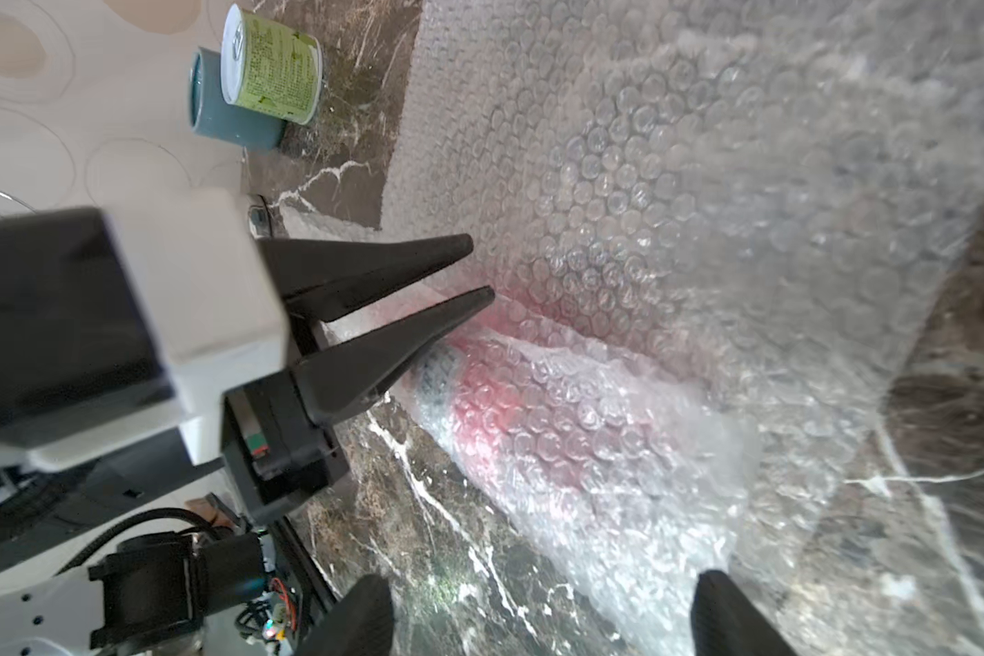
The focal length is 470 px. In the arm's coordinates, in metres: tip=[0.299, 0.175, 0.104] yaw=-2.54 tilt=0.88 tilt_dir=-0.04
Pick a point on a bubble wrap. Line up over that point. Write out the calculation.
Bubble wrap: at (712, 118)
Where the gripper would land: (734, 492)
Gap right in the picture ≈ -0.007 m
Gap up in the picture ≈ 0.126 m
Picture right, in the arm's axes = (cos(yaw), sin(yaw)) = (cos(-2.54), sin(-2.54)) = (-0.824, -0.566)
Picture up, in the arm's axes = (-sin(yaw), cos(yaw)) = (0.566, -0.824)
Move = gap right × picture right + gap up × picture up = -0.007 × (-0.824, -0.566) + 0.126 × (0.566, -0.824) = (0.077, -0.100) m
New position = tip + move = (0.299, 0.175) + (0.077, -0.100) = (0.376, 0.075) m
Length of the move = √(0.077² + (-0.100)²) = 0.126 m
Lined up already (within 0.02 m)? 0.126 ≥ 0.02, so no
